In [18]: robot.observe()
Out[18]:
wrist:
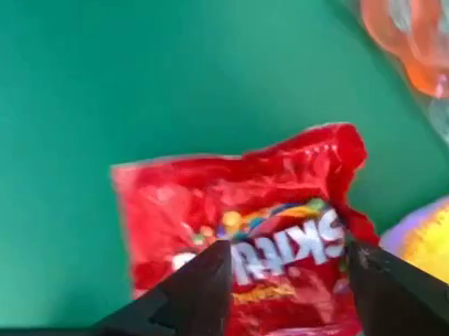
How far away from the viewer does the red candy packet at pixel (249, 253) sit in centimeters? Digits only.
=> 10.8
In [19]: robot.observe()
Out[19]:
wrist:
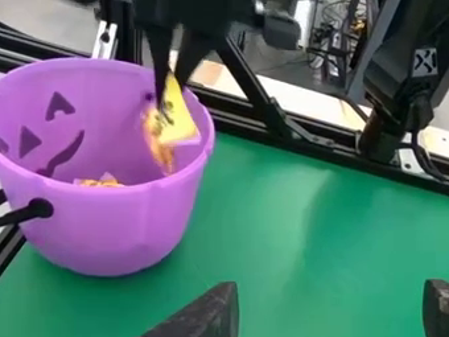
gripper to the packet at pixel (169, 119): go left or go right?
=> left
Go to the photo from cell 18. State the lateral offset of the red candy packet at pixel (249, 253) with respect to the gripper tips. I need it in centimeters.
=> left by 1.3
